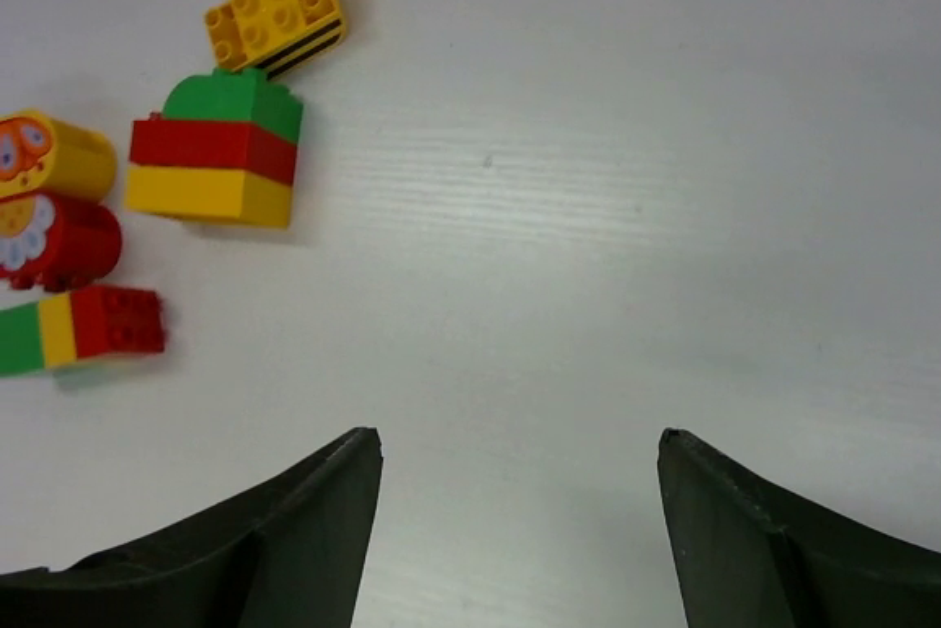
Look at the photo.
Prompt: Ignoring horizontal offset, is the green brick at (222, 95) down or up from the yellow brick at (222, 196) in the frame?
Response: Up

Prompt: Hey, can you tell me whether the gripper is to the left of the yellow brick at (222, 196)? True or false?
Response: False

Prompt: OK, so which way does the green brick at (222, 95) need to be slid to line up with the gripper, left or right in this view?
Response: Right

